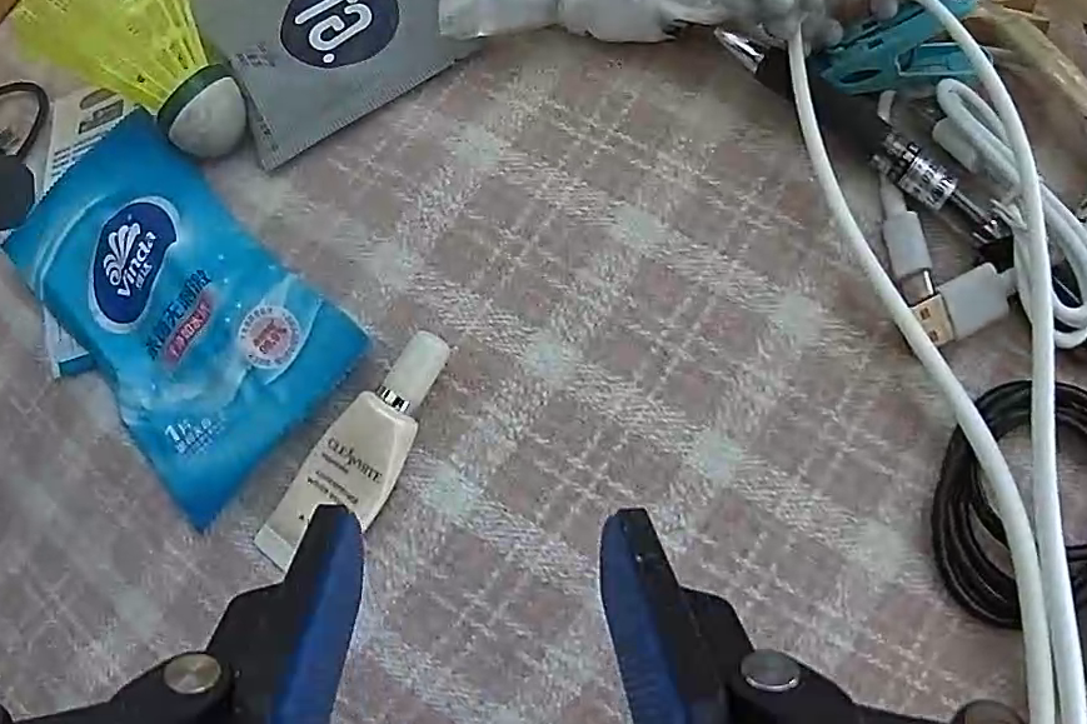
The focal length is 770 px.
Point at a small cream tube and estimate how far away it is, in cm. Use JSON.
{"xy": [364, 443], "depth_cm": 17.2}
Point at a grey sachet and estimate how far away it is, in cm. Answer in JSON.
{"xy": [339, 31], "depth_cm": 20.2}
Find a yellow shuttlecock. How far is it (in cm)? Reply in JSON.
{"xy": [126, 19], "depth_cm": 18.3}
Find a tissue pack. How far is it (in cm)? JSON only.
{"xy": [176, 294], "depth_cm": 18.4}
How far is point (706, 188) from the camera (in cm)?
17.5
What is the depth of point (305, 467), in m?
0.173
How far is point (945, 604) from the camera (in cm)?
13.4
